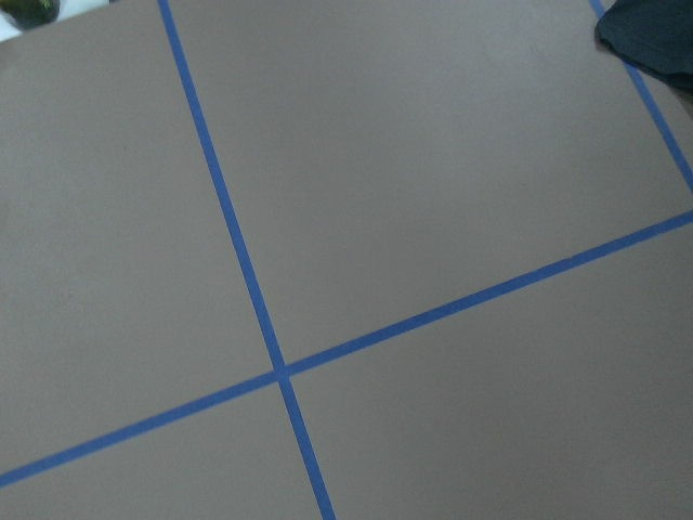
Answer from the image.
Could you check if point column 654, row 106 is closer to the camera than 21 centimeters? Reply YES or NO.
NO.
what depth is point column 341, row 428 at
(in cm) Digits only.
41.9
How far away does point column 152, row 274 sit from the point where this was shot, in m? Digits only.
0.451
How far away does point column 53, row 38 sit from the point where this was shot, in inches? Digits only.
20.0
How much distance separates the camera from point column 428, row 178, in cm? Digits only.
46.3
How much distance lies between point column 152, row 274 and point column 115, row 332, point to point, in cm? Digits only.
5.8
